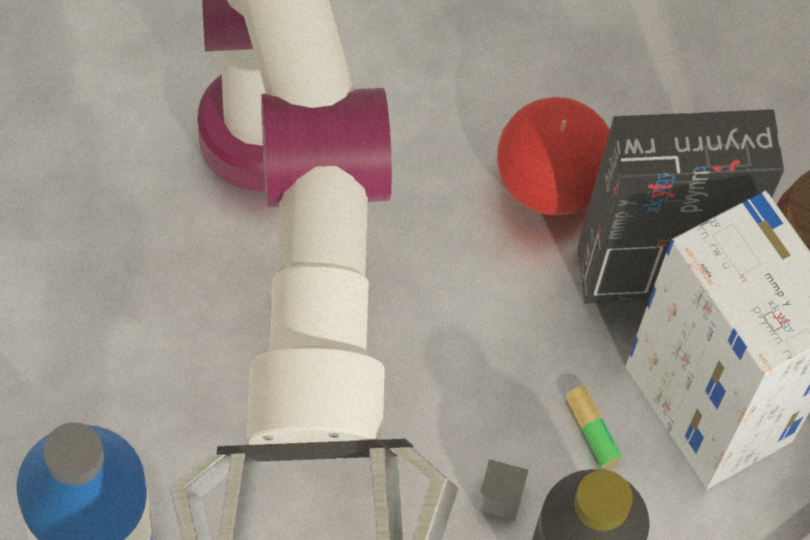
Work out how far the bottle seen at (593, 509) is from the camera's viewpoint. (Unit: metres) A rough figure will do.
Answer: 1.2
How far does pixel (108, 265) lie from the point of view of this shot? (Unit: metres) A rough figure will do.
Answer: 1.4
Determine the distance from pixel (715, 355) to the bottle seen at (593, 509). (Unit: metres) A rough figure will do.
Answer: 0.1
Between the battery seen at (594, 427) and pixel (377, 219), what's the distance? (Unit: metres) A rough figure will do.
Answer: 0.2
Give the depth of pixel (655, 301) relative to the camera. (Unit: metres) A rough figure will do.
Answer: 1.3
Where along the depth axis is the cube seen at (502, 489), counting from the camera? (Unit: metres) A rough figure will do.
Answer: 1.3
